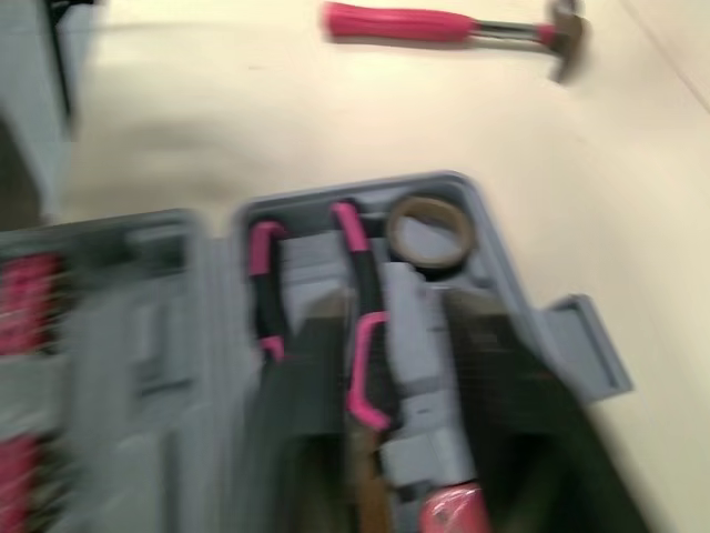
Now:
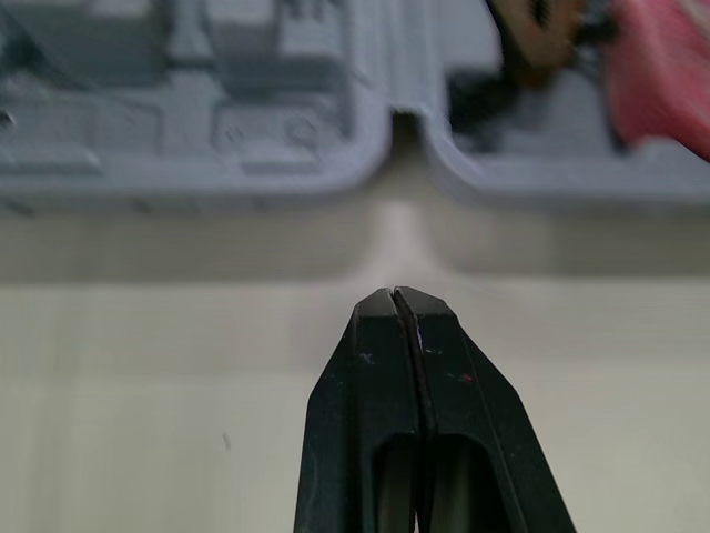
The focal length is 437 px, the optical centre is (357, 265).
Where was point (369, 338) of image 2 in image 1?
on the gripper
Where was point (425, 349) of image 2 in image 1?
on the gripper
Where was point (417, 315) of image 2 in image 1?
on the gripper
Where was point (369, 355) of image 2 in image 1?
on the gripper
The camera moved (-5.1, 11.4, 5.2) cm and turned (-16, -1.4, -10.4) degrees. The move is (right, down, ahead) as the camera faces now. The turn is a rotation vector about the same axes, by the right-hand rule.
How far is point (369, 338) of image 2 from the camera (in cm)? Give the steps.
Match in image 1: it moves with the camera, so can't triangulate
Estimated depth ≈ 7.2 cm
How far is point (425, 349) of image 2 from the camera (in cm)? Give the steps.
Match in image 1: it moves with the camera, so can't triangulate
Estimated depth ≈ 6.9 cm
